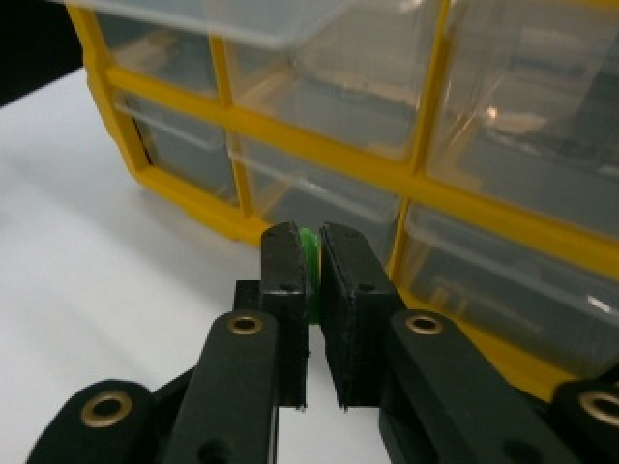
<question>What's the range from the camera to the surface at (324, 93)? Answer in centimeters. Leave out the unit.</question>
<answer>20.6</answer>
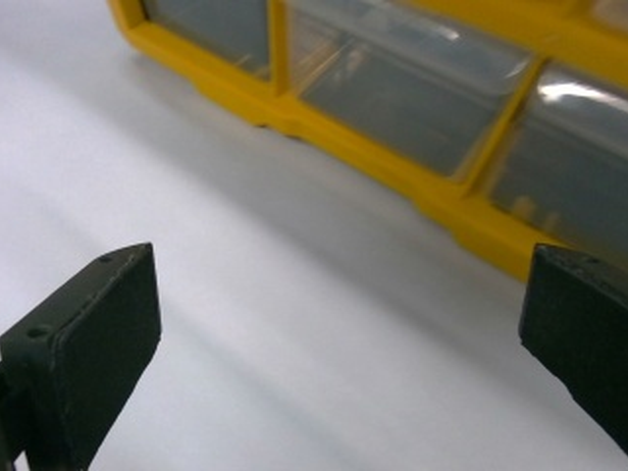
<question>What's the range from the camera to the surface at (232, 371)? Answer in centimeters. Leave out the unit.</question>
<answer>19.2</answer>
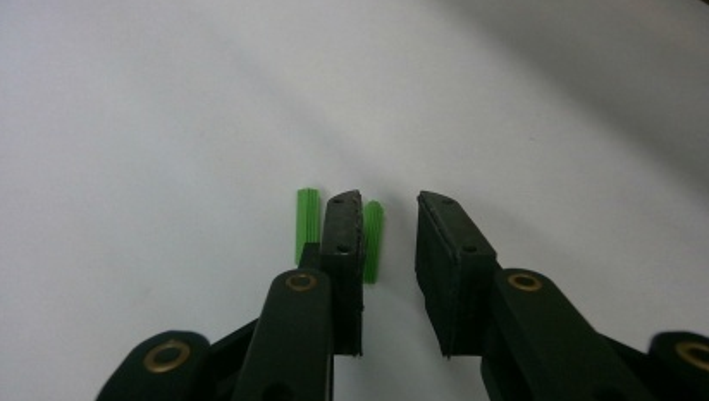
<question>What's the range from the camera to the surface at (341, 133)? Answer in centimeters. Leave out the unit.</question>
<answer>12.7</answer>
